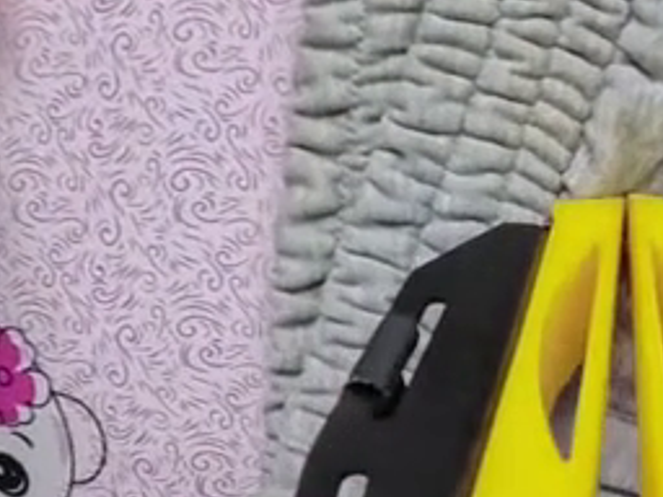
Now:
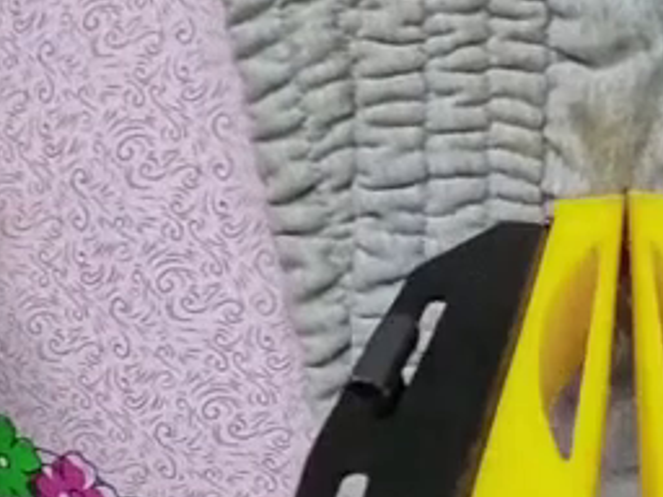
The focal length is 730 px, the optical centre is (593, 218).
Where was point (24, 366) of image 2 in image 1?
out of view
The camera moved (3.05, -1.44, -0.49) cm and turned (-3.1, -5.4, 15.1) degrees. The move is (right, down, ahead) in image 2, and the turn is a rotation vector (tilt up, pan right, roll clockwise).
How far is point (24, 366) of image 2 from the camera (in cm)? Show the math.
Match in image 1: out of view, so can't triangulate
Estimated depth ≈ 20.2 cm
